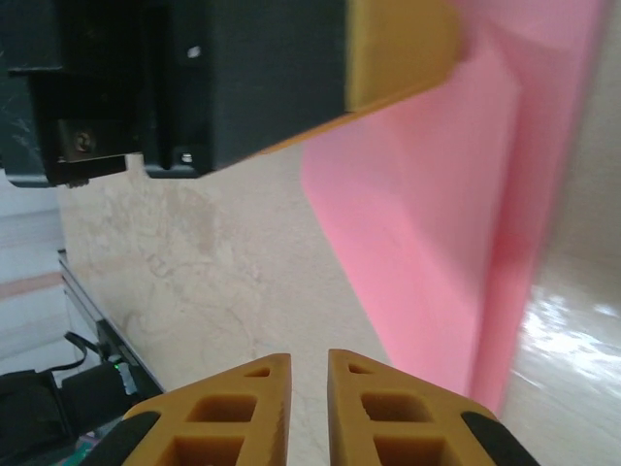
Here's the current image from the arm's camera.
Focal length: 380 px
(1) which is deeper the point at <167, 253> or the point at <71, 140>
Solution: The point at <167, 253>.
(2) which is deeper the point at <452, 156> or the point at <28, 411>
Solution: The point at <28, 411>.
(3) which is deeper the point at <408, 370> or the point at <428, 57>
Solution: The point at <408, 370>.
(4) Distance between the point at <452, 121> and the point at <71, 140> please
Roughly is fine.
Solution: About 10cm.
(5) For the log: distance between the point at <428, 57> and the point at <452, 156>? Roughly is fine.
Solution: About 4cm.
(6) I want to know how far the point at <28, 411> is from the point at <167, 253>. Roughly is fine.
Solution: About 21cm.
